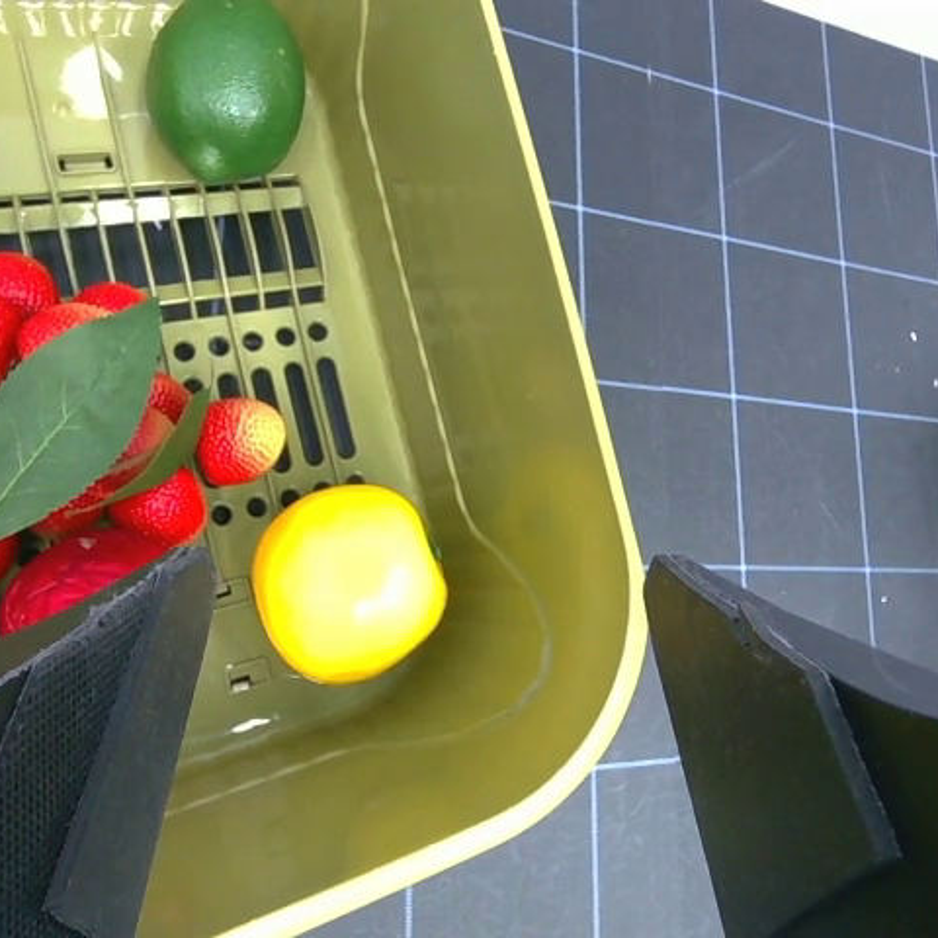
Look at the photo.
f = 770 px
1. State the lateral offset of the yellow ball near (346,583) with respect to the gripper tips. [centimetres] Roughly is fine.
About 3 cm to the left, I think.
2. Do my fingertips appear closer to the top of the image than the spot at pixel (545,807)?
Yes.
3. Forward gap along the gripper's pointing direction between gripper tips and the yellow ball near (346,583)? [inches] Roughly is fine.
The yellow ball near (346,583) is 3 in ahead.
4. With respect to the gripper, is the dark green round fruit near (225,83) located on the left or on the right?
The answer is left.
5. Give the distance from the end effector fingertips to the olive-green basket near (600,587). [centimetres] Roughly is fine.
That's about 12 cm.
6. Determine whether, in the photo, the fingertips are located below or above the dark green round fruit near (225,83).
The fingertips appear below the dark green round fruit near (225,83) in the photo.
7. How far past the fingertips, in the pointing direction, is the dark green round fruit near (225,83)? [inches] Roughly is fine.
Looks like 9 in.
